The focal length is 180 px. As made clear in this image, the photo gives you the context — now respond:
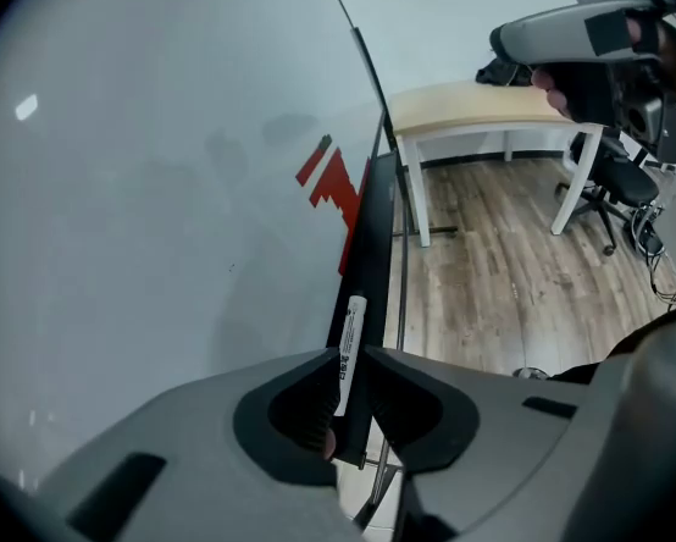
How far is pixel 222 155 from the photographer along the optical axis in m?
0.075

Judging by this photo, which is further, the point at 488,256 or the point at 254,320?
the point at 488,256

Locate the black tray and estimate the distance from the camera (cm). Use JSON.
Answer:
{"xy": [371, 225], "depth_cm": 22.7}

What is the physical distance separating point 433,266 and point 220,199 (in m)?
1.129

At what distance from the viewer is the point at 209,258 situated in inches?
2.92

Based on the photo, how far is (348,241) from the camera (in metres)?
0.211

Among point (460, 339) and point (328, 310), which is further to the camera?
point (460, 339)

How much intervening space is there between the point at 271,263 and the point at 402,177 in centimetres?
88.5

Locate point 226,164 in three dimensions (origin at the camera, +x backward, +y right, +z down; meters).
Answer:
(-0.077, -0.058, -0.054)

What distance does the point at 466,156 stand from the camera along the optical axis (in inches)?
50.45

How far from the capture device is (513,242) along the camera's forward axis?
2.761ft

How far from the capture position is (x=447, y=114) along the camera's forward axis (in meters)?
0.502

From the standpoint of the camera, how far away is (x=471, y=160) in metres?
1.290

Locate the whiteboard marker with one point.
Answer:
(348, 337)

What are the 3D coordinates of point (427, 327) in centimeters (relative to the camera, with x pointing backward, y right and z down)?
(-86.9, 45.4, 29.5)

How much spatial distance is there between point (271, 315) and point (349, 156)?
0.223 meters

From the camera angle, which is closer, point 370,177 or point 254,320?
point 254,320

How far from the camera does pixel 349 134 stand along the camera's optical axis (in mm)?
225

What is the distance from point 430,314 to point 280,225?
0.973 meters
